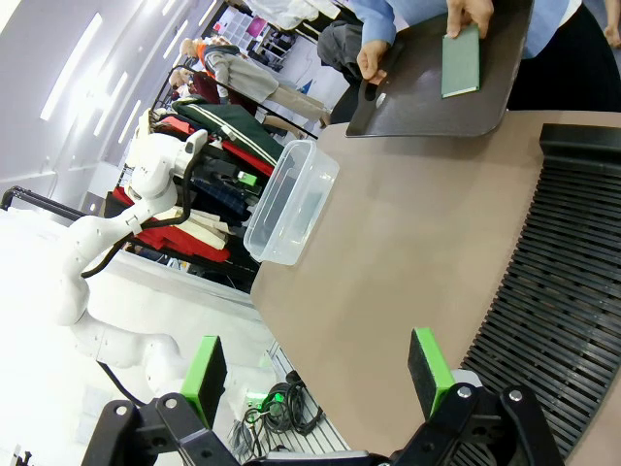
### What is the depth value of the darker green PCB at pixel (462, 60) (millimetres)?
476 millimetres

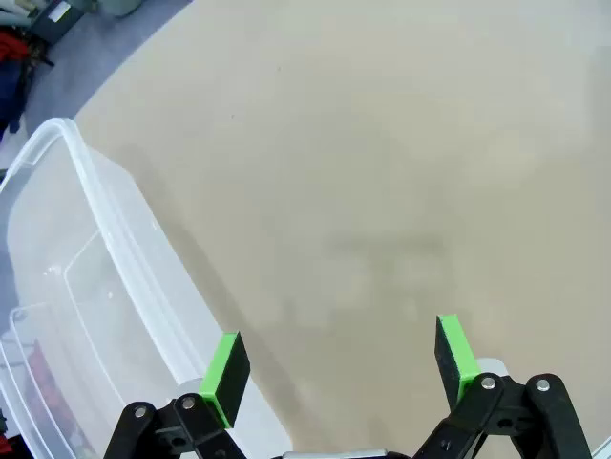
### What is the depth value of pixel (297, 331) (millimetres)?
253 millimetres

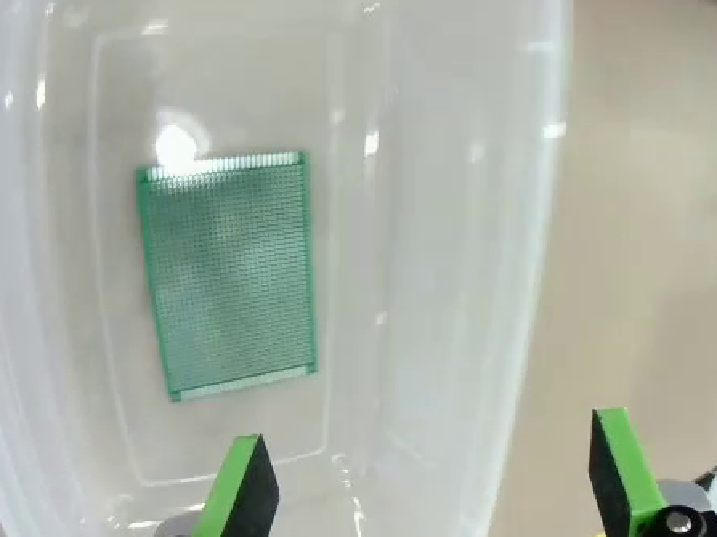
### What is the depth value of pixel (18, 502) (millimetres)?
177 millimetres

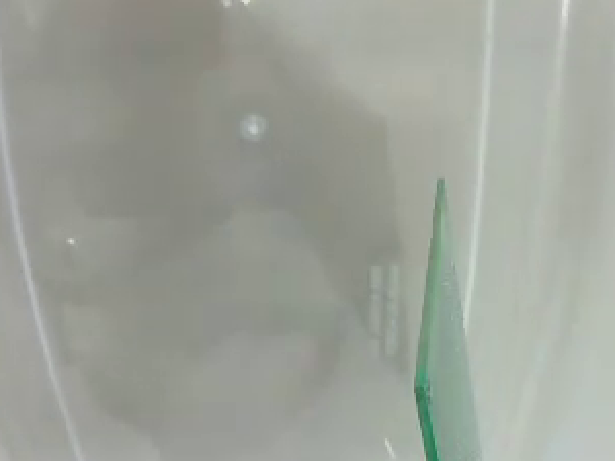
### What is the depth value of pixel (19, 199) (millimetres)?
169 millimetres

